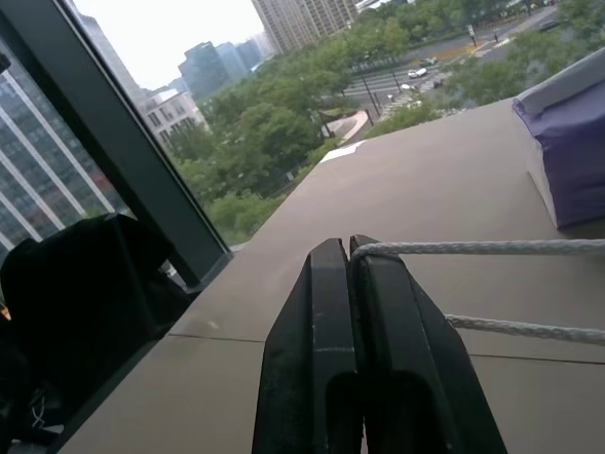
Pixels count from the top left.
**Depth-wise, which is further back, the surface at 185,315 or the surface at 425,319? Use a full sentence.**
Between the surface at 425,319 and the surface at 185,315, the one that lies farther from the camera is the surface at 185,315.

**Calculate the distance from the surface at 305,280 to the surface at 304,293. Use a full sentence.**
A straight line from the surface at 305,280 to the surface at 304,293 would be 0.4 centimeters long.

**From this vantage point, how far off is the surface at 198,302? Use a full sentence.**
In this image, the depth of the surface at 198,302 is roughly 52.2 centimeters.

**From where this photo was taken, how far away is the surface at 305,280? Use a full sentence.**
The photo places the surface at 305,280 at a depth of 7.8 centimeters.

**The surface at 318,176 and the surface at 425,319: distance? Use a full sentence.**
The direct distance between the surface at 318,176 and the surface at 425,319 works out to 63.7 centimeters.

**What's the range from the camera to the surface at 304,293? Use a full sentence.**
Seen from the camera, the surface at 304,293 lies at a depth of 7.5 centimeters.

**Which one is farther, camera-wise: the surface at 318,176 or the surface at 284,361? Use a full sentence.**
Between the surface at 318,176 and the surface at 284,361, the more distant from the lens is the surface at 318,176.

